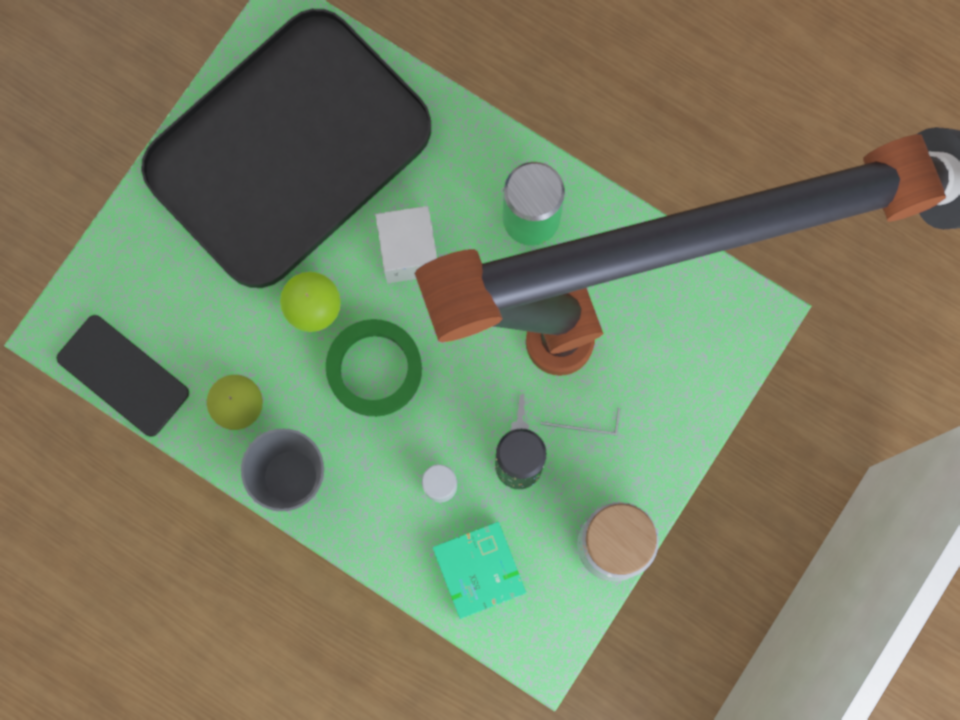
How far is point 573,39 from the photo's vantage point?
2618mm

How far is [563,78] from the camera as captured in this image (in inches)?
102.65

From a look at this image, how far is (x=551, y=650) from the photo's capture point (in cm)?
184.9

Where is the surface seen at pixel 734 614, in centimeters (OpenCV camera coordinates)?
(37.3, 37.3, 247.1)

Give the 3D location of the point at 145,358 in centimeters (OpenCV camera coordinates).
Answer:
(-37.6, -0.2, 189.6)

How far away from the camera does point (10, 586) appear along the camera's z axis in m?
2.479

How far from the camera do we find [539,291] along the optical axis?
146.5cm

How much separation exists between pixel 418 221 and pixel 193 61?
89.4 cm

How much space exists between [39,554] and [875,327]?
50.90 inches

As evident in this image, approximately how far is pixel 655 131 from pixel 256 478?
3.373 ft

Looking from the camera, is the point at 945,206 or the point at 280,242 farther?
the point at 280,242

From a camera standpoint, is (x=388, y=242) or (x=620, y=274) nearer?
(x=620, y=274)

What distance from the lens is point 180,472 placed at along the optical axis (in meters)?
2.507

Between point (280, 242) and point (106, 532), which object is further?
point (106, 532)

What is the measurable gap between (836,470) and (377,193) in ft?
3.063

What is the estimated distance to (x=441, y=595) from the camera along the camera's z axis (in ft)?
6.100

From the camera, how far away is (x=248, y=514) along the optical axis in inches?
98.28
